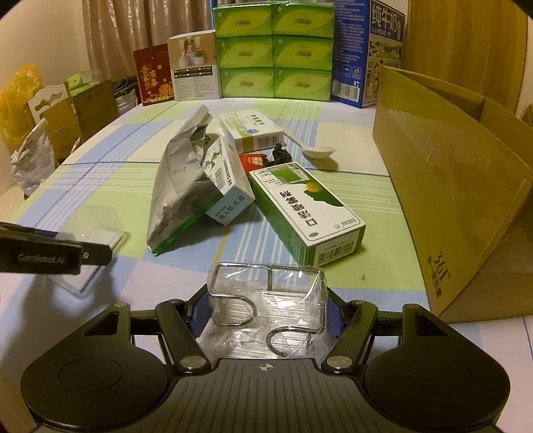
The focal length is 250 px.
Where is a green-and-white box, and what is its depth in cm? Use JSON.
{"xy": [315, 226], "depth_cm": 18.3}
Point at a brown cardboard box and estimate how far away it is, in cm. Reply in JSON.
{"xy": [458, 155], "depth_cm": 12.4}
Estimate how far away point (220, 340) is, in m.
0.11
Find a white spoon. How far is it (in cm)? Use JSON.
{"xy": [319, 152], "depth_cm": 29.3}
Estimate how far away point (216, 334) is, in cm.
11.4
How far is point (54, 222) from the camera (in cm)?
24.5
